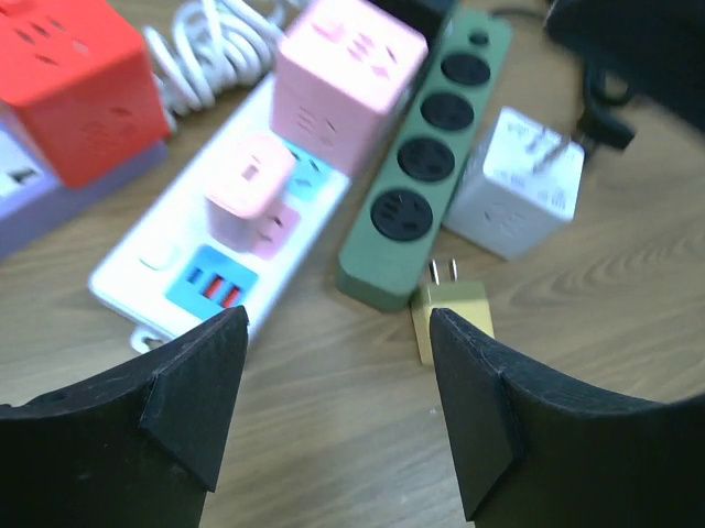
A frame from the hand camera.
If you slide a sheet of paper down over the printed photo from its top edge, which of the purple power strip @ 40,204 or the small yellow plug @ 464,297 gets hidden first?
The purple power strip
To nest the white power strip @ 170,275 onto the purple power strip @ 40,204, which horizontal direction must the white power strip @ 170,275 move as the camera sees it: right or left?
Left
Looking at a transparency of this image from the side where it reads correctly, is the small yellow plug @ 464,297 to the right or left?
Right
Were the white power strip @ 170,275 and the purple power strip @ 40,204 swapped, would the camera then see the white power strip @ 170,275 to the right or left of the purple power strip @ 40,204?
Left
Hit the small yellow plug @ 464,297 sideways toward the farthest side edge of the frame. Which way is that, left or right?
Left
